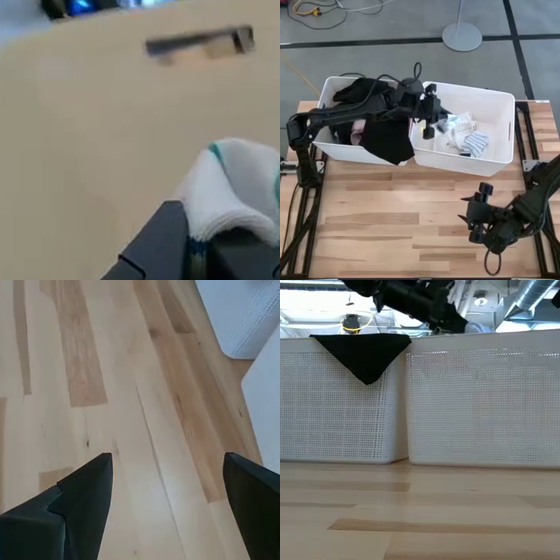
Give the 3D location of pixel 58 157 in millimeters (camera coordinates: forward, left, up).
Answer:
(384, 69, -15)

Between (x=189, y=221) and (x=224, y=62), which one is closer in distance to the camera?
(x=189, y=221)

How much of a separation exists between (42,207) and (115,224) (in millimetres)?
108

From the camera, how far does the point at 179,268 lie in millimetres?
70

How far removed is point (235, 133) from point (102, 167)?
12.7cm

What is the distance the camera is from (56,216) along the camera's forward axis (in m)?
0.367

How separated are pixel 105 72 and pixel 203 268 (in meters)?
0.289

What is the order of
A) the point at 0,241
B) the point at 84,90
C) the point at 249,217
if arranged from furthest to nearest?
1. the point at 84,90
2. the point at 0,241
3. the point at 249,217

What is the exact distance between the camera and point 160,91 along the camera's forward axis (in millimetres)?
365

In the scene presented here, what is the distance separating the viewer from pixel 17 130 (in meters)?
0.339

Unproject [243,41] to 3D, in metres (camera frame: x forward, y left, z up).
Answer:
(0.326, -0.074, 0.071)

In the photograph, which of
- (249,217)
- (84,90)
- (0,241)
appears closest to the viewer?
(249,217)

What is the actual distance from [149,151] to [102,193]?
0.067 m

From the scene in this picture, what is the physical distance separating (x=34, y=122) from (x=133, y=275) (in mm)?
305

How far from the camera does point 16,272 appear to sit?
30.8cm

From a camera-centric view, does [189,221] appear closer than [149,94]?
Yes

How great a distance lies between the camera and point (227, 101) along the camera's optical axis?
359mm

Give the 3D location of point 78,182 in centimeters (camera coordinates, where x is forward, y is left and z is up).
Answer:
(41.0, 5.5, -3.9)

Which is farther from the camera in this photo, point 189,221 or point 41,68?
point 41,68

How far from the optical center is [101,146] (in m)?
0.409

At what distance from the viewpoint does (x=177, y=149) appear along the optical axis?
40.0 cm

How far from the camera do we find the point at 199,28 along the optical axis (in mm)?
327

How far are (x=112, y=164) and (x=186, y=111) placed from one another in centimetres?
9.3
